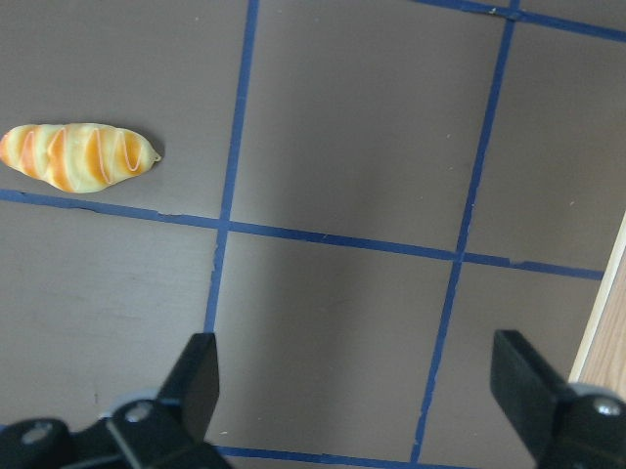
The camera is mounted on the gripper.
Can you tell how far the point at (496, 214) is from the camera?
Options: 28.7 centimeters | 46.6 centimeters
46.6 centimeters

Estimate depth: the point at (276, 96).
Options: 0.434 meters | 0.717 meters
0.434 meters

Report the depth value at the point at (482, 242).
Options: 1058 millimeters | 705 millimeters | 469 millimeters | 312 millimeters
469 millimeters

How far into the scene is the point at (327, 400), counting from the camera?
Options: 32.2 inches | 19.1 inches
19.1 inches

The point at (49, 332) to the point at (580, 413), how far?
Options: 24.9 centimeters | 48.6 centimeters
48.6 centimeters

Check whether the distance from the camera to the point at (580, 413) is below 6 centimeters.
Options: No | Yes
No

